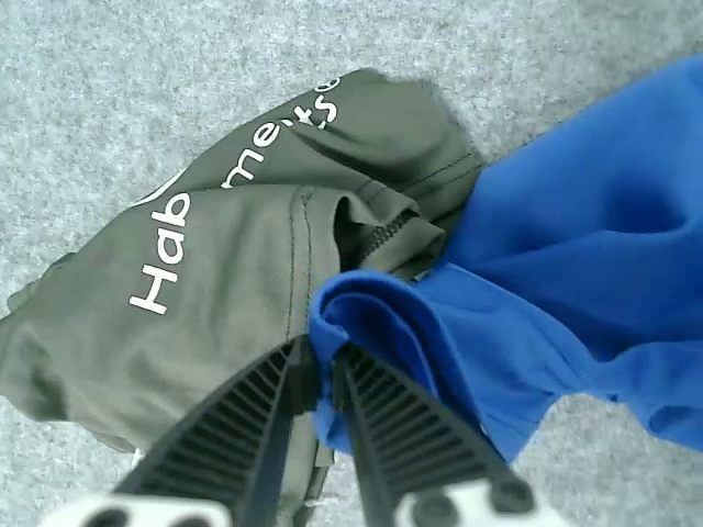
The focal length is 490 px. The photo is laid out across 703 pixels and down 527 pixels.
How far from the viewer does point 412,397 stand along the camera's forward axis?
0.103 metres

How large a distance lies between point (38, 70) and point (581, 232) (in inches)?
11.05

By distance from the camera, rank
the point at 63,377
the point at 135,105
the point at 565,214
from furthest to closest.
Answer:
the point at 135,105 → the point at 63,377 → the point at 565,214

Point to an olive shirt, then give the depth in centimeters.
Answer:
[198, 286], 19.0 centimeters

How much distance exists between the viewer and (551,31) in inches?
8.27

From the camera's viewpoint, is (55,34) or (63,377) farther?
(55,34)

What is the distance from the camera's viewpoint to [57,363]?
0.205m

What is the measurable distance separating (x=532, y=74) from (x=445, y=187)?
6.1cm

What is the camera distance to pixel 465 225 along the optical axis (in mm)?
202

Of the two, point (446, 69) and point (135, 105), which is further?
point (135, 105)

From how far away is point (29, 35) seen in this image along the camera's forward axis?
267mm

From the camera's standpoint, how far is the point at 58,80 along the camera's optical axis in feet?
0.862

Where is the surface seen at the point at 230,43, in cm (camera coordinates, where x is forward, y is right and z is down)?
(24.2, -5.8, -10.8)

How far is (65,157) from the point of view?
10.28 inches

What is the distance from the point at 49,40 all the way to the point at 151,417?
0.207 meters

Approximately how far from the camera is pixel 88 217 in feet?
0.851

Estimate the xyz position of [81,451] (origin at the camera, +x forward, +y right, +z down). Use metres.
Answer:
(0.263, -0.142, 0.099)

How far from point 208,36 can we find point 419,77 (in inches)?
4.21
